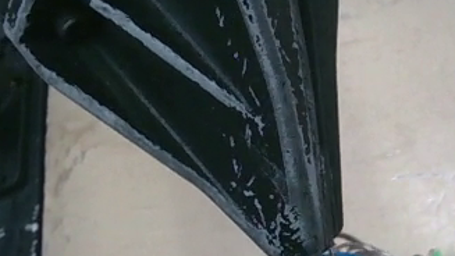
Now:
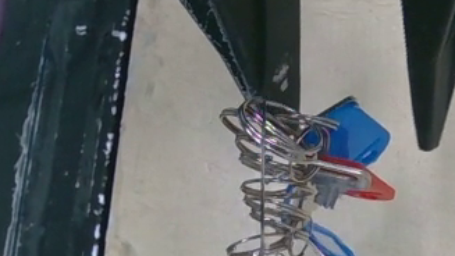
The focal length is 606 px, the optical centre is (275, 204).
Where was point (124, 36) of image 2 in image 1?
[36, 227]
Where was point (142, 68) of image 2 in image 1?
[53, 249]
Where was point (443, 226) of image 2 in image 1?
out of view
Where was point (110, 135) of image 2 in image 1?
out of view
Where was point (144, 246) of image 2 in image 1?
out of view
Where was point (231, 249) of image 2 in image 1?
out of view
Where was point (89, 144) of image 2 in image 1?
out of view
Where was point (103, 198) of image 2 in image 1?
out of view
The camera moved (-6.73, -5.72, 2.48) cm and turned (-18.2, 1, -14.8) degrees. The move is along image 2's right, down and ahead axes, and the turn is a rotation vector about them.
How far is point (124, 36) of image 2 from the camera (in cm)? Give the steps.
In image 1: (36, 227)
Lens distortion: small
With the camera's turn undone = (36, 227) rotated by (18.2, -1, 14.8) degrees = (38, -37)
Shift in x = 38 - 124 = -86 px
Pixels from centre = 38 - 275 = -237 px
Depth = (focal length * move right - pixels from centre * move ahead) / shift = (606 * (-6.73) - (-237) * 2.48) / (-86) = (-4078.38 - (-587.76)) / (-86) = -3490.62 / (-86) = 40.6 cm
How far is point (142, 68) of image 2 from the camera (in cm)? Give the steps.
In image 1: (53, 249)
Lens distortion: small
With the camera's turn undone = (53, 249) rotated by (18.2, -1, 14.8) degrees = (52, -9)
Shift in x = 52 - 142 = -90 px
Pixels from centre = 52 - 275 = -223 px
Depth = (focal length * move right - pixels from centre * move ahead) / shift = (606 * (-6.73) - (-223) * 2.48) / (-90) = (-4078.38 - (-553.04)) / (-90) = -3525.34 / (-90) = 39.2 cm
